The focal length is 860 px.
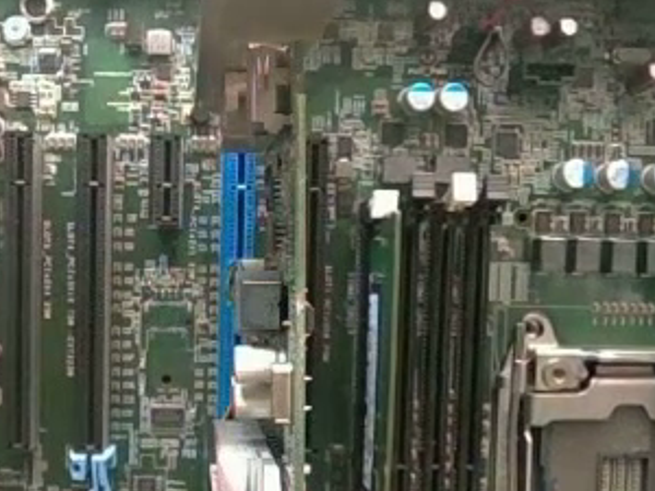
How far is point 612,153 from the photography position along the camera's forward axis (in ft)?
0.874

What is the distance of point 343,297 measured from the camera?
0.828ft

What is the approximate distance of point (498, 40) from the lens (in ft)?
0.846

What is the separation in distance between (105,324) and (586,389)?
14.0cm

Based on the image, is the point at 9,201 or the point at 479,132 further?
the point at 479,132

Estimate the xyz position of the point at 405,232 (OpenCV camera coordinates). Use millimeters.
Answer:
(21, -3, 249)

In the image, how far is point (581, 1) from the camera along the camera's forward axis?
10.36 inches

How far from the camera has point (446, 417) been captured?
0.836 feet

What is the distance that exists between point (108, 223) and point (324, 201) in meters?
0.062

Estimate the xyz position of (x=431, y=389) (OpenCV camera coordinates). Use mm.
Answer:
(30, 42, 253)

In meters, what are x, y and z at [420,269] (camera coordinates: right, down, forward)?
(0.026, 0.007, 0.254)

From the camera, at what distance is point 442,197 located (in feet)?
0.818

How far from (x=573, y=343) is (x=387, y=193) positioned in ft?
0.249

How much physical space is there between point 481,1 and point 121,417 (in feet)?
0.520

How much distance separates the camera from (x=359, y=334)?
0.826 ft

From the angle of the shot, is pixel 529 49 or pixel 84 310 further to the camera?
pixel 529 49

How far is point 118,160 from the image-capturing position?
0.244 m

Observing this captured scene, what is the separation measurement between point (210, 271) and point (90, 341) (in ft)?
0.131

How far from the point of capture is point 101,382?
0.237m

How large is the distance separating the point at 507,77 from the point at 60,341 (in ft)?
0.493
